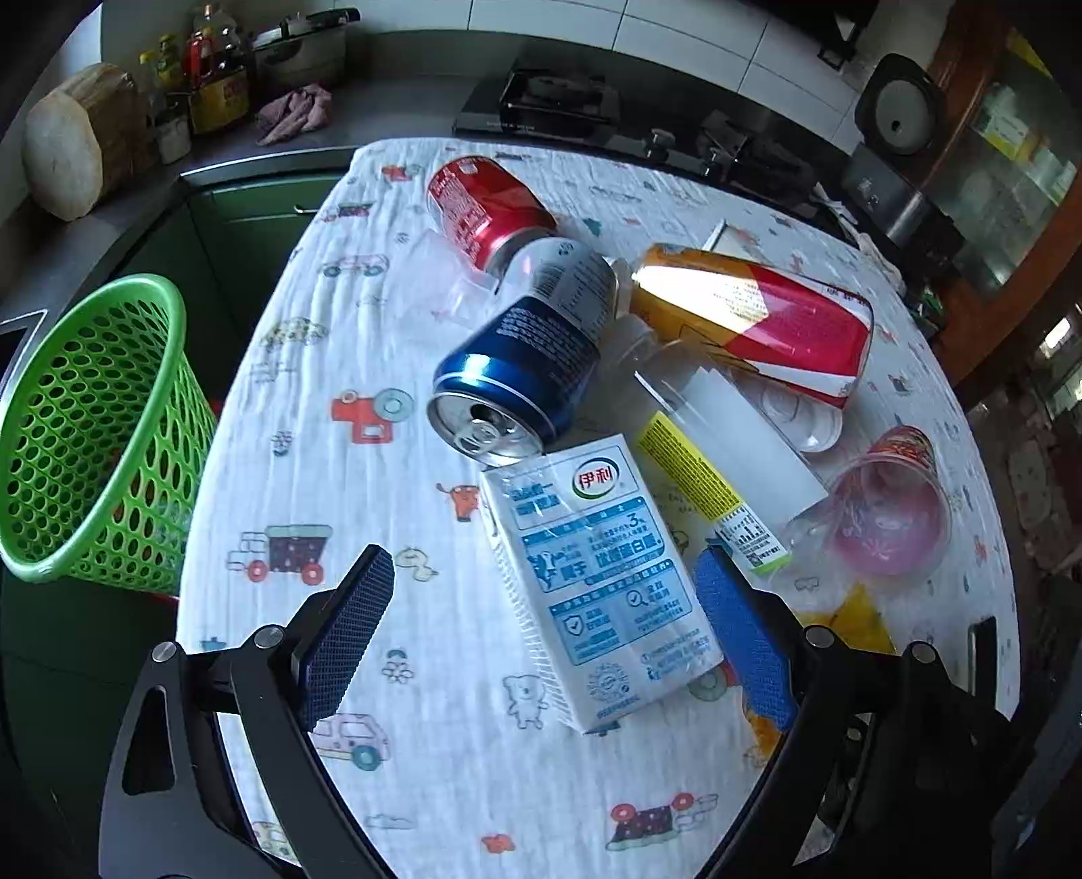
Q1. How wide does the blue can at pixel [508, 389] measure?
A1. 4.7 centimeters

Q2. Of the red can at pixel [486, 211] and the blue can at pixel [508, 389], which is a longer way from the camera?
A2. The red can

